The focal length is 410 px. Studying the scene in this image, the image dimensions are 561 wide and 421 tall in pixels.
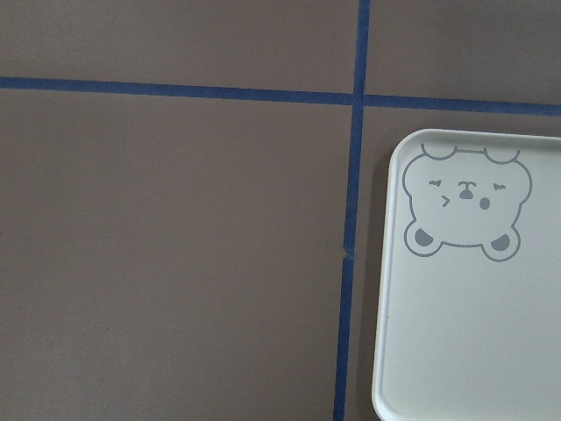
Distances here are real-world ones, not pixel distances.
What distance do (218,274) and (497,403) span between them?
276 millimetres

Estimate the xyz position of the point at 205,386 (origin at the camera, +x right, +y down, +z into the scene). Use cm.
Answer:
(-6.9, 15.9, 37.2)

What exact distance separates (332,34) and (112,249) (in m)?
0.27

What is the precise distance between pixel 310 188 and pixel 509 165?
0.17 metres

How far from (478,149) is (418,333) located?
17.1 centimetres

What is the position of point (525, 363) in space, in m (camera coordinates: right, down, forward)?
(0.219, 0.135, 0.363)

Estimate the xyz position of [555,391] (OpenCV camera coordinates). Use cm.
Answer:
(24.7, 16.1, 36.4)

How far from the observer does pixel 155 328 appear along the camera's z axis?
37.1 cm

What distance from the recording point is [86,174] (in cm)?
36.6

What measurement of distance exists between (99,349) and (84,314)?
0.04m

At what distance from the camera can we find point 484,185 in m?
0.36

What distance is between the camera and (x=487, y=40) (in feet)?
1.16

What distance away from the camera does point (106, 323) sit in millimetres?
371

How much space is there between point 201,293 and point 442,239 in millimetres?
220

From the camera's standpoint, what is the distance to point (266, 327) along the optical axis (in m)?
0.37

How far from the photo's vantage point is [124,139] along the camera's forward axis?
36.4cm

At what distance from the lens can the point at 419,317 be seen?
1.191ft

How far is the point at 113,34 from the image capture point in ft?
1.18
